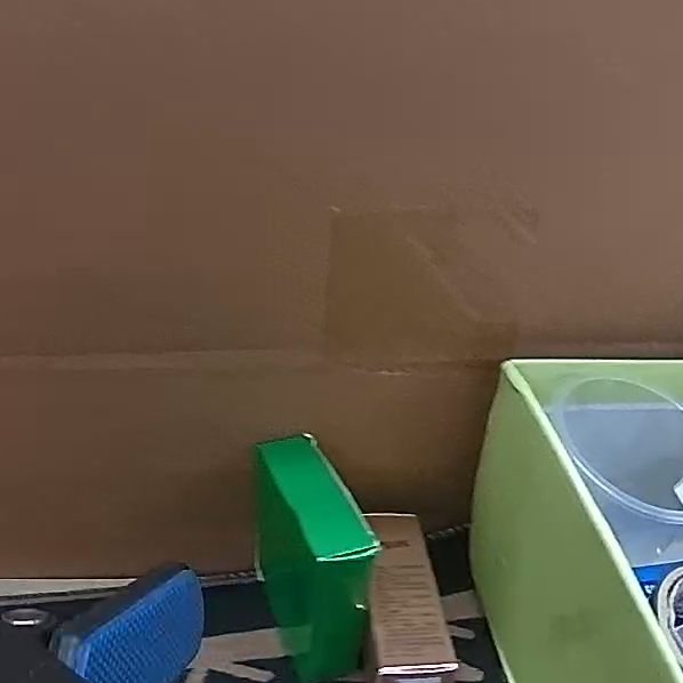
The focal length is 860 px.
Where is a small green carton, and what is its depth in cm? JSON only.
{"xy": [311, 562], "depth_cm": 25.2}
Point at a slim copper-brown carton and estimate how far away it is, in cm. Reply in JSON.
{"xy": [414, 642], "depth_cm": 25.9}
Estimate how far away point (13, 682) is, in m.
0.077
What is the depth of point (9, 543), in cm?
27.8
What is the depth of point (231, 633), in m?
0.292
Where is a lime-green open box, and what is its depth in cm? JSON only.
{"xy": [568, 596], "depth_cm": 26.0}
